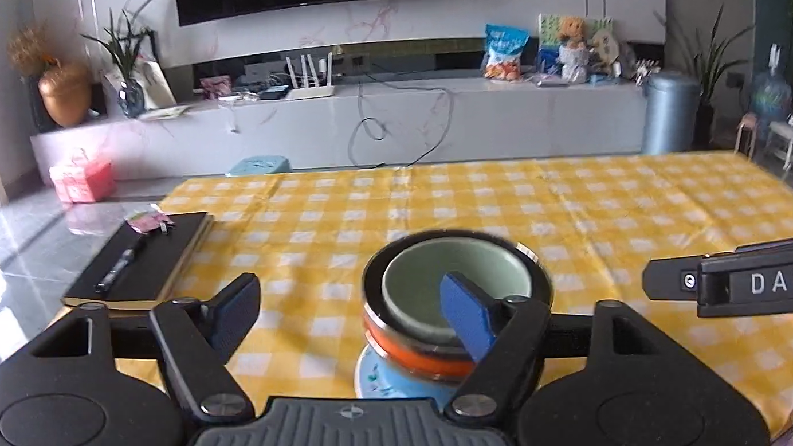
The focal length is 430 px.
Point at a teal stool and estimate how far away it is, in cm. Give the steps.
Location: (277, 161)
Opposite edges: (233, 167), (289, 163)
Apparent size = √((289 - 233)² + (167 - 163)²) = 56 px
Actual size ≈ 21.4 cm
Depth = focal length × actual size / apparent size = 430 × 21.4 / 56 = 164.3 cm
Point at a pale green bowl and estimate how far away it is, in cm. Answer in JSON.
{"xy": [413, 276], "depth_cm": 28.1}
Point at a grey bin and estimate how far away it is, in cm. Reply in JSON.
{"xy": [674, 94], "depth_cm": 133.0}
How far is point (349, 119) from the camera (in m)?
1.73
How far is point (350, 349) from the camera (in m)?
0.36
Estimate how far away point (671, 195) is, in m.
0.53
